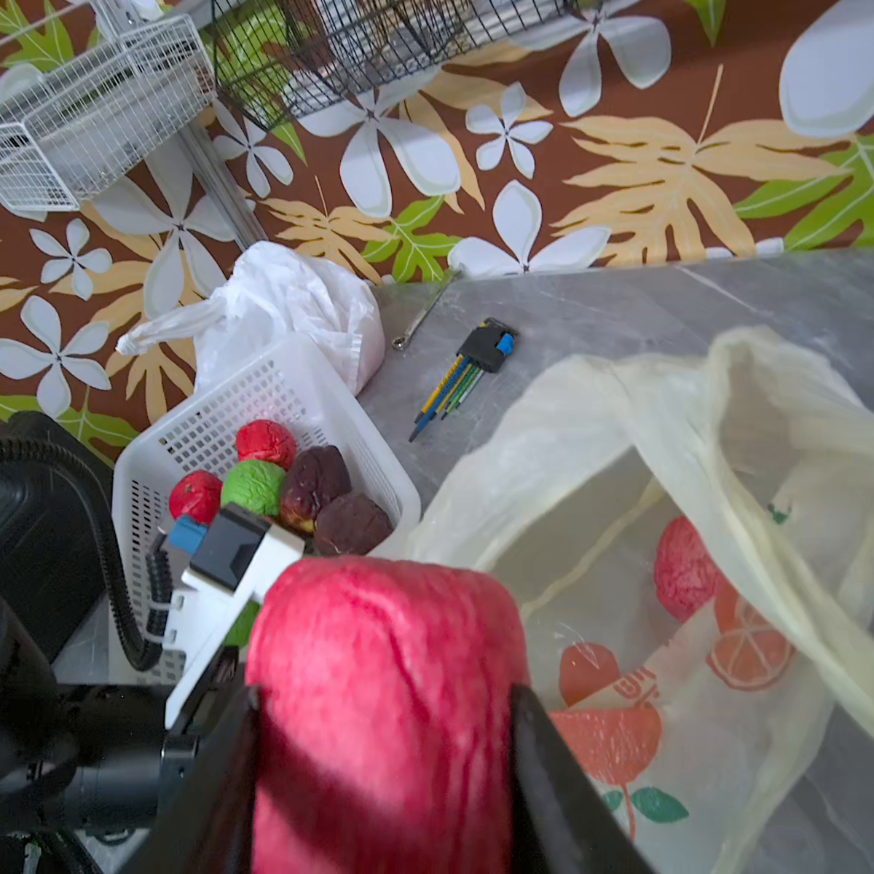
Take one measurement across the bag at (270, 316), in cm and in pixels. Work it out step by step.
Actual size ≈ 24.8 cm
Endpoints: (165, 314), (380, 320)
Size in pixels = sqrt((380 - 165)^2 + (320 - 314)^2) = 215 px
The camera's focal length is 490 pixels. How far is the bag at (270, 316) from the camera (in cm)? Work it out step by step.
Distance from the camera = focal length * actual size / size in pixels = 490 * 24.8 / 215 = 56.5 cm
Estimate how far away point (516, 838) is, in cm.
6.6
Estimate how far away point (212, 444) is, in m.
0.608
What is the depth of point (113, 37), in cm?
66.2
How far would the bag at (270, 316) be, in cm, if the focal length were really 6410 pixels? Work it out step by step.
Distance from the camera = focal length * actual size / size in pixels = 6410 * 24.8 / 215 = 739.4 cm
